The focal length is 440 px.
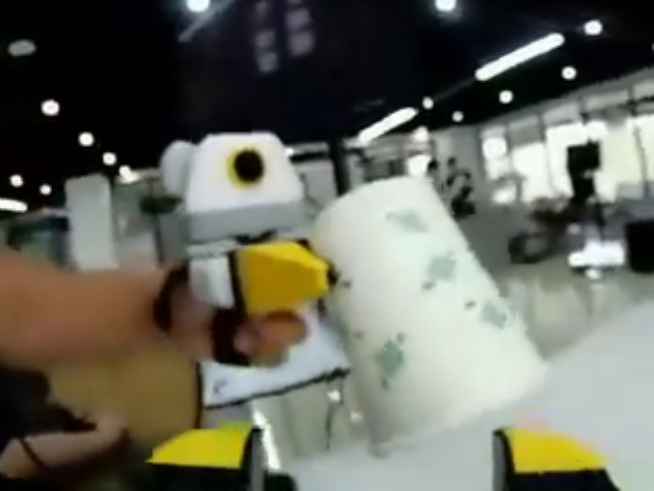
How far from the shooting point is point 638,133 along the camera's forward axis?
413.8 cm

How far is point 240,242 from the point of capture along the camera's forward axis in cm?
26.0

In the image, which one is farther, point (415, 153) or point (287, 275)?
point (415, 153)

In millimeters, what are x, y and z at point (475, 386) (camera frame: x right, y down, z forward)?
(40, 39, 110)

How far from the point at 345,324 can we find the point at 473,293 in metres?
0.042

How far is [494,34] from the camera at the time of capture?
3.755 m

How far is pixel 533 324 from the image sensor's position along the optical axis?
11.186 feet

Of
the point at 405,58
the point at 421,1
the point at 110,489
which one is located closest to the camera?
the point at 405,58

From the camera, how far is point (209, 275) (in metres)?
0.199

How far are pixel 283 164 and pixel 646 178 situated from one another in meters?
5.441

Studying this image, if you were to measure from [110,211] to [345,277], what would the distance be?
622.4cm

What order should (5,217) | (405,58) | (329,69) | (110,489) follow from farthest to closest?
1. (5,217)
2. (110,489)
3. (329,69)
4. (405,58)

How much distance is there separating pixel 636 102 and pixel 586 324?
9.890 feet

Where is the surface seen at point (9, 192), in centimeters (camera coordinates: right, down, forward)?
(-427.7, -66.5, 468.4)

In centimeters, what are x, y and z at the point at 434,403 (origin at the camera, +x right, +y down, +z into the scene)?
(2.9, 4.4, 11.2)

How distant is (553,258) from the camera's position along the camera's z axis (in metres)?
4.843

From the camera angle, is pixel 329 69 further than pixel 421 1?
No

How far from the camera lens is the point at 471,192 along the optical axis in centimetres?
524.3

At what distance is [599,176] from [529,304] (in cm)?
186.5

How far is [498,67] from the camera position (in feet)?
14.328

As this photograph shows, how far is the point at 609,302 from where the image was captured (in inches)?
130.82

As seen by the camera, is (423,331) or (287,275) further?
(287,275)

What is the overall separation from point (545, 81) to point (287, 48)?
520.7 cm
